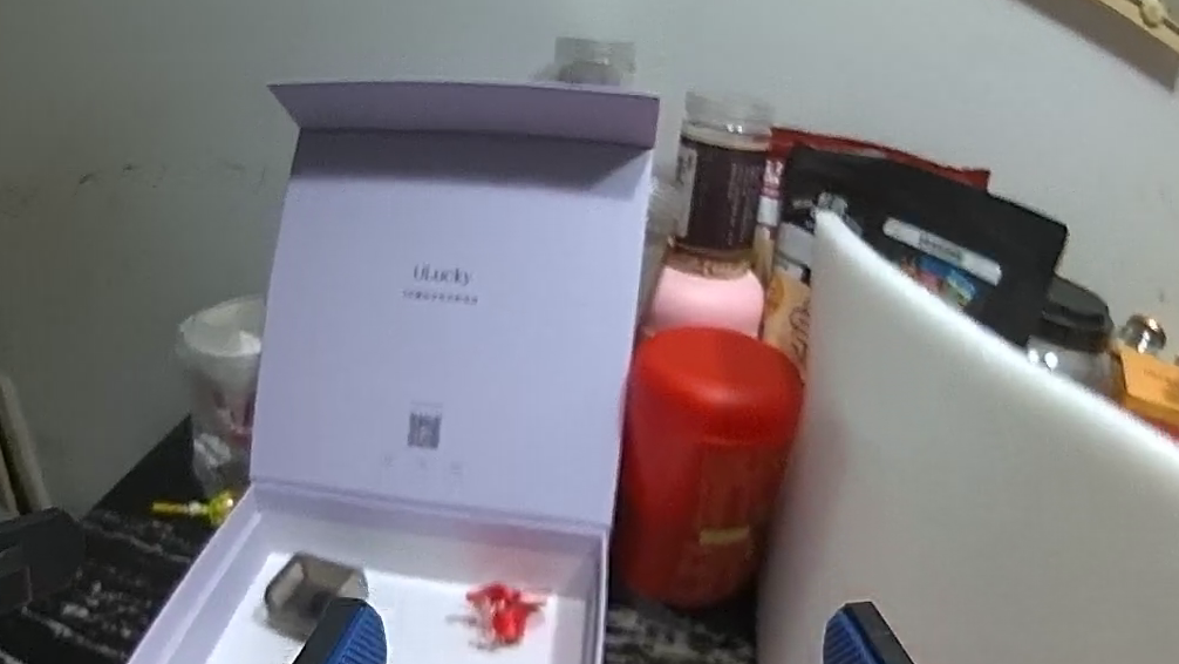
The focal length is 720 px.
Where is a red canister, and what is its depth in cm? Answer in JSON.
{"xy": [714, 402], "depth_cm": 36.8}
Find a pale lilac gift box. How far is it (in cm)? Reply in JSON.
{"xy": [454, 286], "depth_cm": 40.2}
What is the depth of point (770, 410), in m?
0.372
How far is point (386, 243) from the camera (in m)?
0.403
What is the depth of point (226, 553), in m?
0.373
